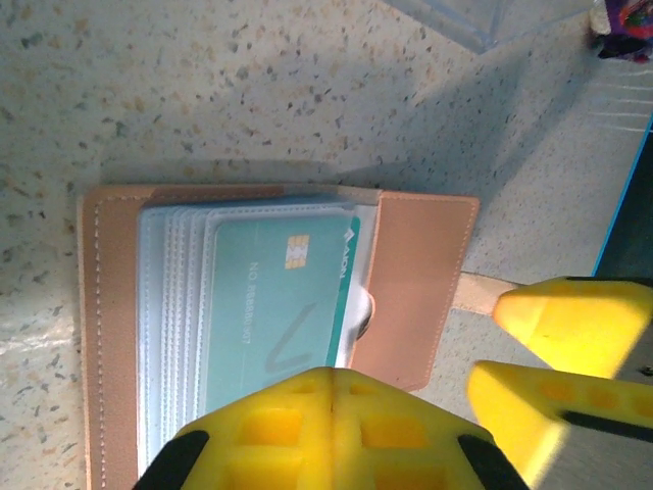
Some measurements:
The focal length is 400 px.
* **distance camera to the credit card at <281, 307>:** 13.0 cm.
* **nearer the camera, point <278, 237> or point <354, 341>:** Point <278, 237>.
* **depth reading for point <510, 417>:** 12.5 cm.
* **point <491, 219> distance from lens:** 25.7 cm.
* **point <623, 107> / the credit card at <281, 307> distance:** 43.1 cm.
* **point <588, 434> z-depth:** 10.6 cm.
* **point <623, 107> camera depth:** 38.8 cm.
